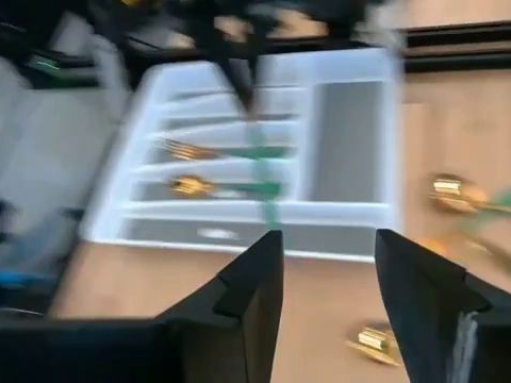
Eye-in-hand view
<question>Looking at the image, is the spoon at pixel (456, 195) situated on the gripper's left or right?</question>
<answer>Right.</answer>
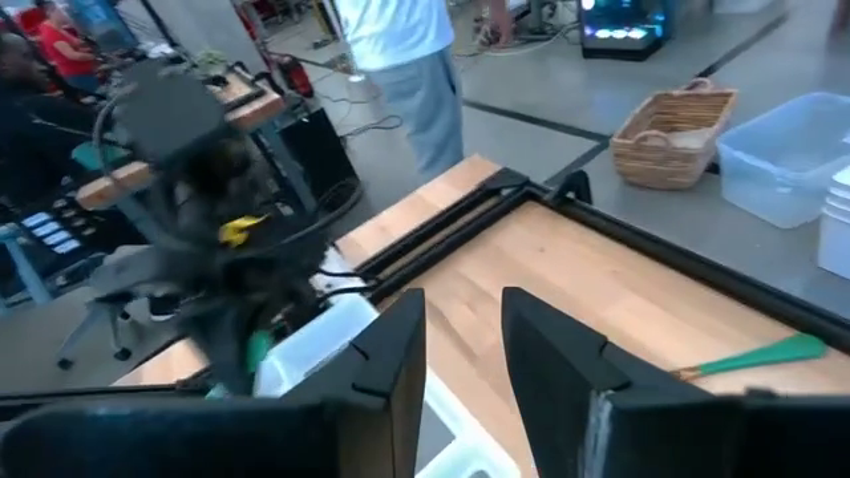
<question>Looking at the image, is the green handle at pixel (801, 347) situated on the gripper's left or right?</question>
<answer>Right.</answer>
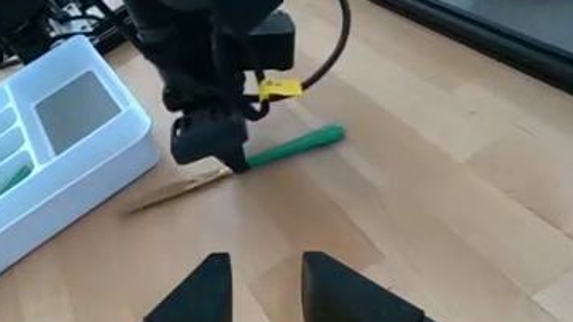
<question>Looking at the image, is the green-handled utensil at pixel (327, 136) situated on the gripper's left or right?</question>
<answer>Right.</answer>
